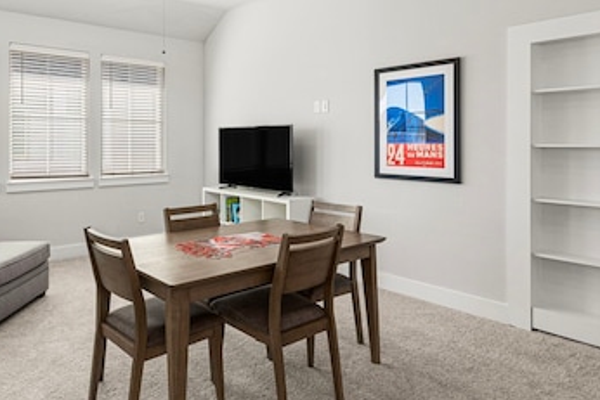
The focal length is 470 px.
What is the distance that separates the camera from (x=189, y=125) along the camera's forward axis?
5.98 metres

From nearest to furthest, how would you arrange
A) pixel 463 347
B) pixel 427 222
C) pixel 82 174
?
pixel 463 347, pixel 427 222, pixel 82 174

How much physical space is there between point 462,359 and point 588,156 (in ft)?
5.30

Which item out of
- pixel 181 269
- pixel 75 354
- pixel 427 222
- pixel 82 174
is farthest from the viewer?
pixel 82 174

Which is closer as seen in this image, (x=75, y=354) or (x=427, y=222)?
(x=75, y=354)

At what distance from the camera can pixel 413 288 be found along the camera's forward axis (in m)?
4.34

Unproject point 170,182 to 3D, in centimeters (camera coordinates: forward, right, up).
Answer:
(587, -167, 23)

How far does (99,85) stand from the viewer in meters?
5.04

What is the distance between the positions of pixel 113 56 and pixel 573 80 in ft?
14.2

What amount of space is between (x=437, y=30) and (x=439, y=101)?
57 cm

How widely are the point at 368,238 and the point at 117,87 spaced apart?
3.72 metres

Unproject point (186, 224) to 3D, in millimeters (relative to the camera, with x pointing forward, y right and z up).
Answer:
(3051, -756, -154)

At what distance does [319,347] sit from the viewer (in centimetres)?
319

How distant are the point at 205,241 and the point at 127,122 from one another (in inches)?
131

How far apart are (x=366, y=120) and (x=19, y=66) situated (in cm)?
356

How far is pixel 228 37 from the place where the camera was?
18.5 feet

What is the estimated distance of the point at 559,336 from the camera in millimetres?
3678

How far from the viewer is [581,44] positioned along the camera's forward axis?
351cm

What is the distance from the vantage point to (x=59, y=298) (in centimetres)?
371

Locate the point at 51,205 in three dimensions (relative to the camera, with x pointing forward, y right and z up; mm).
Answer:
(4754, -2704, -67)

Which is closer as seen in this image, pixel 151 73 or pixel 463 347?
pixel 463 347

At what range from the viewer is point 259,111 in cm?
540

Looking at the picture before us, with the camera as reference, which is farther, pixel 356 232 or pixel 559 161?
pixel 559 161
